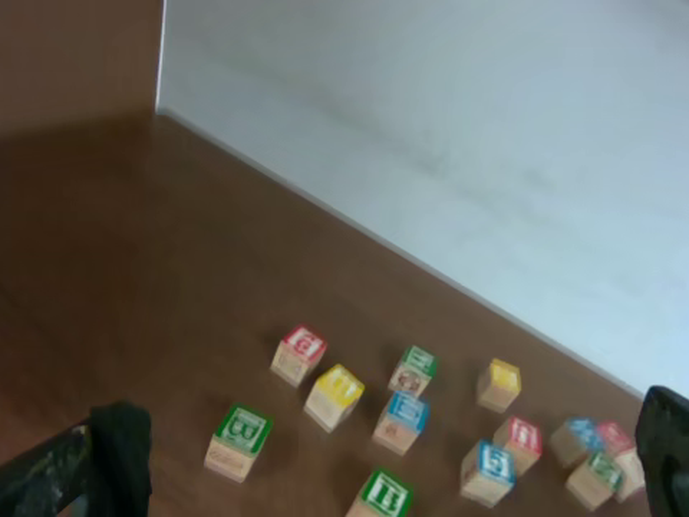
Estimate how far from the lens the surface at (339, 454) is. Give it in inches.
Seen from the camera, the surface at (339, 454) lies at a depth of 14.0 in.
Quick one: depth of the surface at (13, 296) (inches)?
The surface at (13, 296) lies at roughly 14.7 in from the camera.
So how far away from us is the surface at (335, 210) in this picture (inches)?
The image puts the surface at (335, 210) at a depth of 25.5 in.
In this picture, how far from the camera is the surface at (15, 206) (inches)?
The surface at (15, 206) sits 17.9 in from the camera.
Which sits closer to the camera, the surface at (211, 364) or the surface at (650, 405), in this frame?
Of the surface at (211, 364) and the surface at (650, 405), the camera is closer to the surface at (650, 405).
